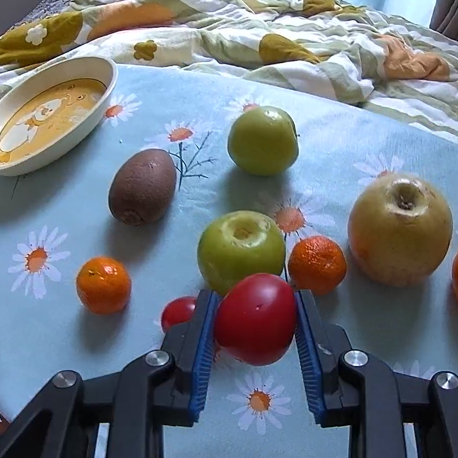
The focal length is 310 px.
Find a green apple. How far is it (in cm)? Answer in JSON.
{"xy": [239, 244], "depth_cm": 16.5}
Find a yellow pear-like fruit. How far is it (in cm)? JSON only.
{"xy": [399, 222], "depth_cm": 16.1}
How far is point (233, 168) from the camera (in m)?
0.255
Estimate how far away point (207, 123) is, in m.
0.286
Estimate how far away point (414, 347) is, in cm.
17.4
